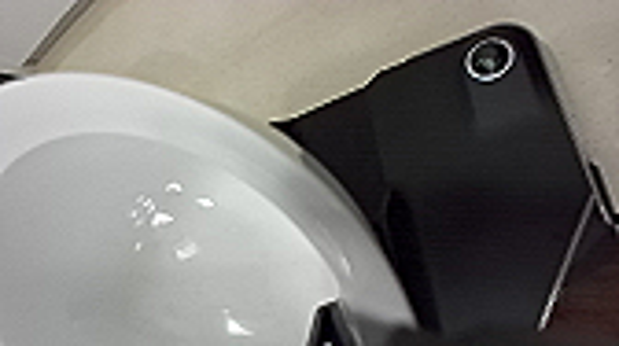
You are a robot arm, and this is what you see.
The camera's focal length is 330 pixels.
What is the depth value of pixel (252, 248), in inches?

6.5 inches.

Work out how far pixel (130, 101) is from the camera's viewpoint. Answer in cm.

12.0 centimetres.

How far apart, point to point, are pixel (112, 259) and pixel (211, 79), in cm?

91.2 centimetres.

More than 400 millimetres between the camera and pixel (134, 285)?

No.

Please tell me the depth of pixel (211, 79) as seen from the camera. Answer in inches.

39.5 inches.

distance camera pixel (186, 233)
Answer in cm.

17.0 centimetres.

